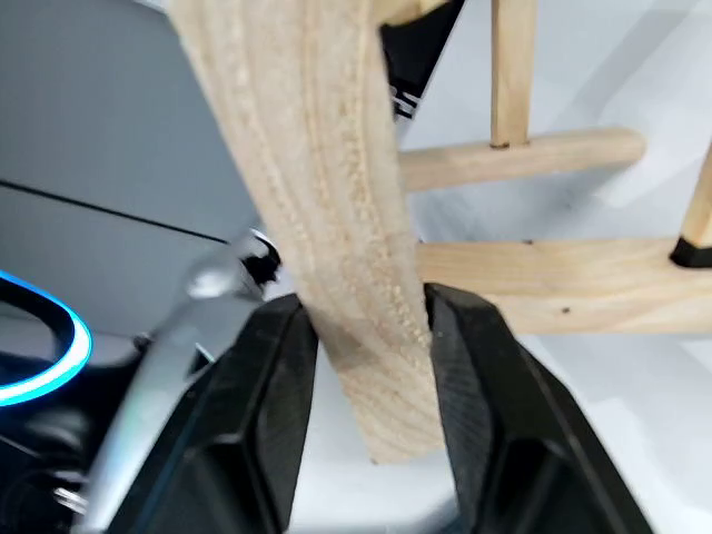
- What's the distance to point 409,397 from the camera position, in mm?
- The depth is 106 mm.
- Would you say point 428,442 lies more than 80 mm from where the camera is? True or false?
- True.
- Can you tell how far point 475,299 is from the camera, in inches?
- Roughly 3.0 in.
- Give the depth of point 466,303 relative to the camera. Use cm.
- Somewhere near 7.5 cm.
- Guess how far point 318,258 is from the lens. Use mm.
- Maybe 78 mm.
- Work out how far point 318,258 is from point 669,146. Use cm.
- About 29.8 cm apart.
